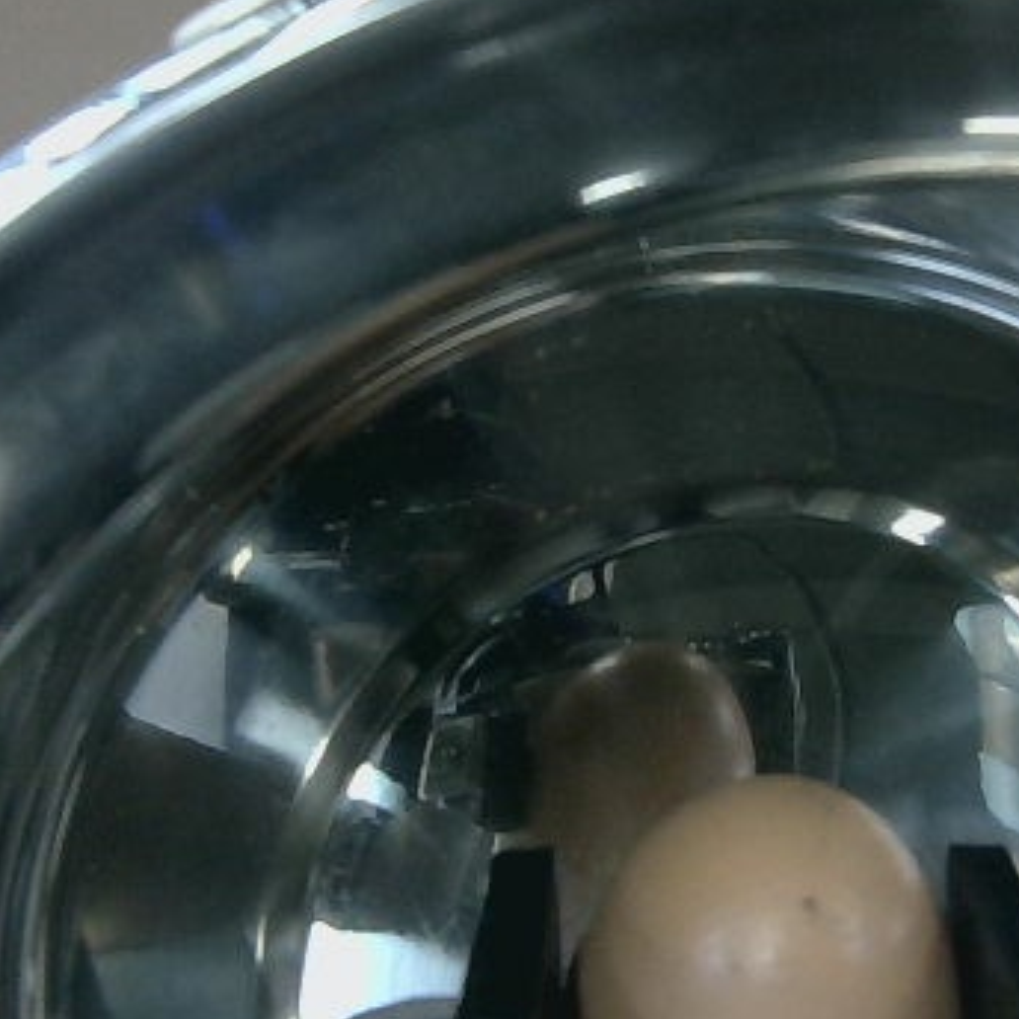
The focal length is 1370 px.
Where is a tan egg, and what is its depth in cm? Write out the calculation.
Location: (765, 964)
Opposite edges: (582, 959), (949, 959)
Apparent size = 949 − 582 = 367 px
Real size ≈ 3.9 cm
Depth = focal length × real size / apparent size = 1370 × 3.9 / 367 = 14.6 cm
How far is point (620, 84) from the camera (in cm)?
10.1
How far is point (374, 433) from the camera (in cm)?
18.9
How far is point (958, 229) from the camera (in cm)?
18.1
